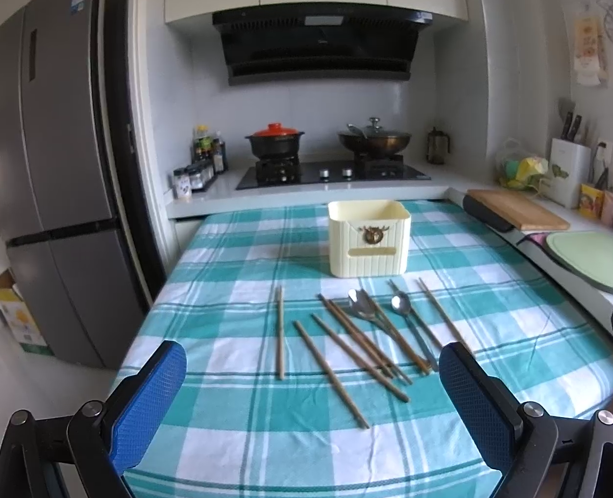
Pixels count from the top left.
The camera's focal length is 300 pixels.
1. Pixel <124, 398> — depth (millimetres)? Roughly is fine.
71 mm
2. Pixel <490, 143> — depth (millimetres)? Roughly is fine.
1041 mm
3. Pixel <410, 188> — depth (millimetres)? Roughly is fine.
1028 mm
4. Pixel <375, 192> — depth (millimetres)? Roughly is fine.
1028 mm
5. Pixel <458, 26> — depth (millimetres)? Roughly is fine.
992 mm
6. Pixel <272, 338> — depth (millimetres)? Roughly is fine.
470 mm
